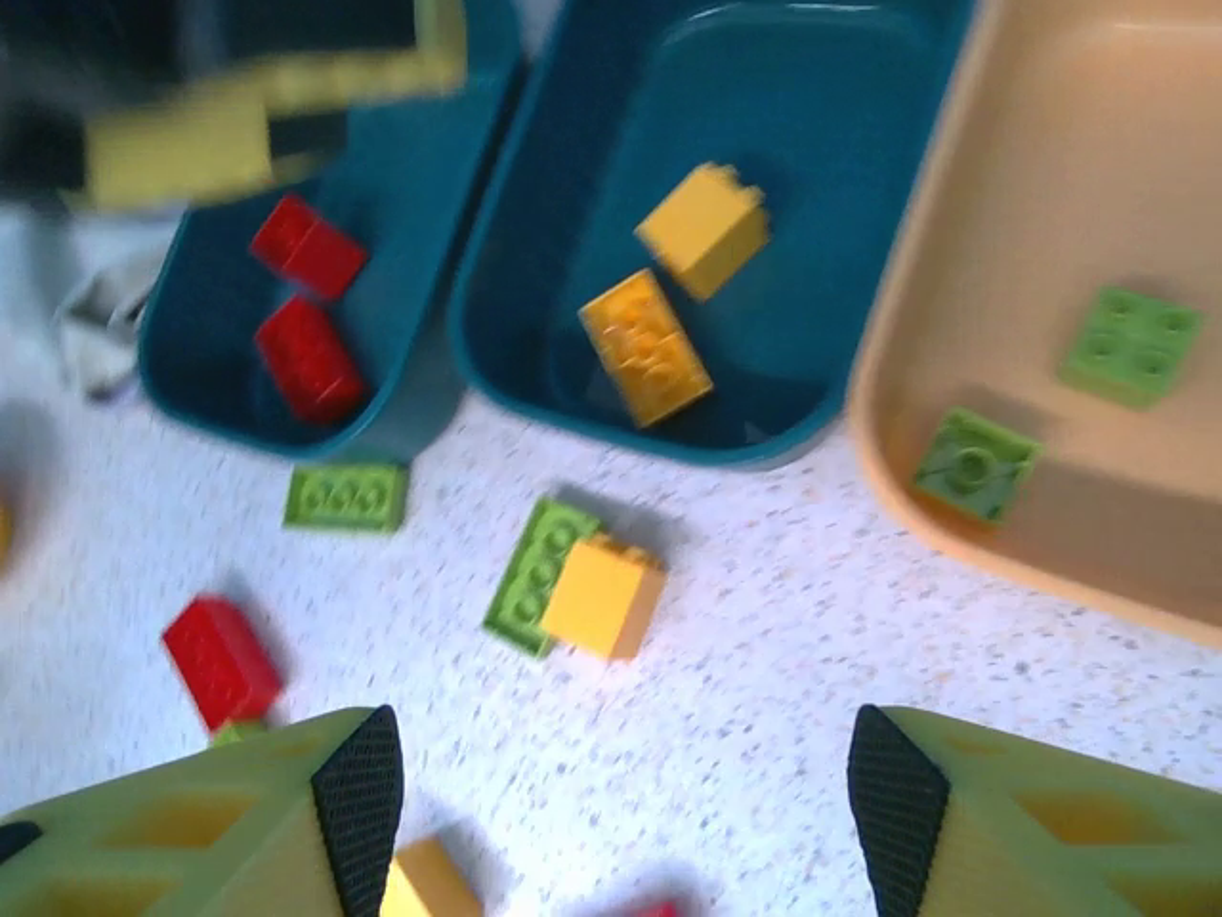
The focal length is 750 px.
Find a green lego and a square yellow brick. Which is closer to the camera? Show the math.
Green lego: at (1127, 358), depth: about 24.9 cm
Square yellow brick: at (707, 230), depth: about 30.3 cm
Comparison: 24.9 < 30.3
Closer to the camera: green lego
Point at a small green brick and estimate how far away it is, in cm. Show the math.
Pixel: (558, 526)
Endpoints: (513, 644), (571, 506)
Apparent span = sqrt((571 - 513)^2 + (644 - 506)^2) = 150 px
Physical span: about 6.4 cm
Depth = focal length * physical span / apparent span = 750 * 6.4 / 150 = 32.0 cm
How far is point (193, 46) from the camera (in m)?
0.100
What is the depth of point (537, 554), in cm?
32.7
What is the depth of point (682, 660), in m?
0.303
